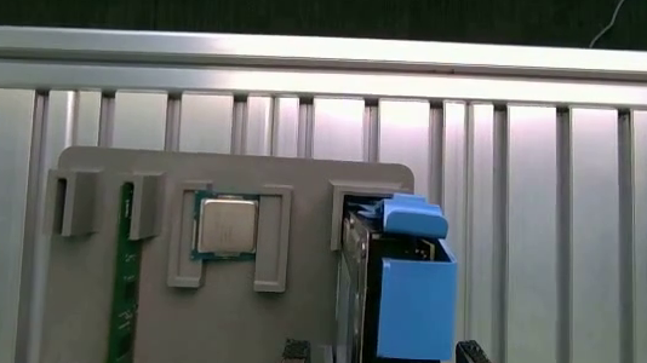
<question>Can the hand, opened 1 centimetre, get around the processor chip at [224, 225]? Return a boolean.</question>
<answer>False</answer>
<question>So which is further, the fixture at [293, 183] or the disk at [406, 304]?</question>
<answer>fixture</answer>
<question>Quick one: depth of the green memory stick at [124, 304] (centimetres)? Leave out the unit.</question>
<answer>25</answer>
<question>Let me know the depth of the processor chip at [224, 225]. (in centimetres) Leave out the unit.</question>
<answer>26</answer>
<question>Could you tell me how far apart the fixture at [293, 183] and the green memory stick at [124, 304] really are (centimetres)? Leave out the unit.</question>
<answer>11</answer>
